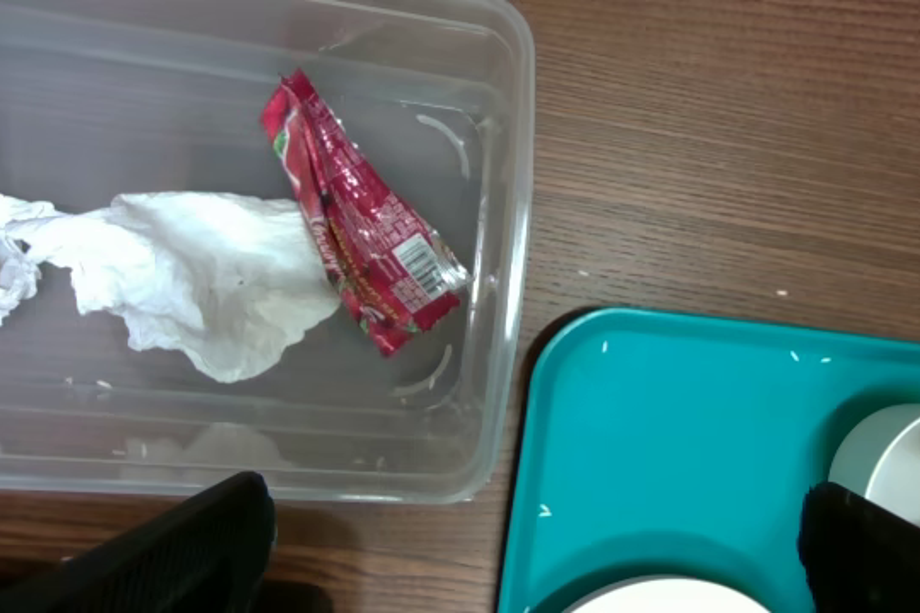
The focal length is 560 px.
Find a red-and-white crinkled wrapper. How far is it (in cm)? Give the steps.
Location: (397, 274)
Edge pixels: (266, 107), (433, 324)
Apparent size = sqrt((433 - 266)^2 + (324 - 107)^2) = 274 px
Real size: about 13.3 cm
Distance from the camera = focal length * real size / apparent size = 560 * 13.3 / 274 = 27.2 cm
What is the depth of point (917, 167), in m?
0.333
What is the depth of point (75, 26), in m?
0.265
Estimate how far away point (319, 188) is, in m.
0.263
